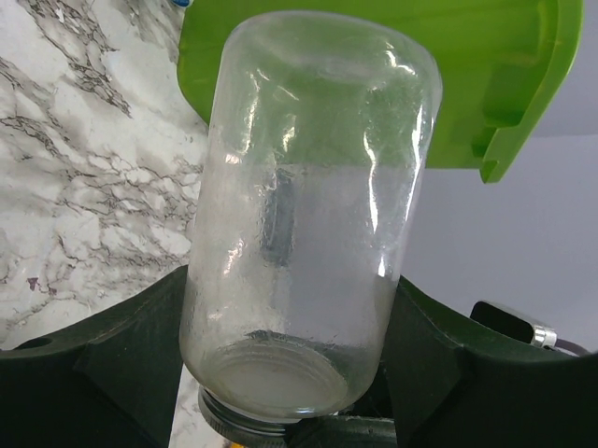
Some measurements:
To tow the marble further from the centre of the photo, which side of it should the rope be tied to, right or left? left
If the image were rotated 90 degrees clockwise, would the marble be below or above the bottle at [327, 100]? above
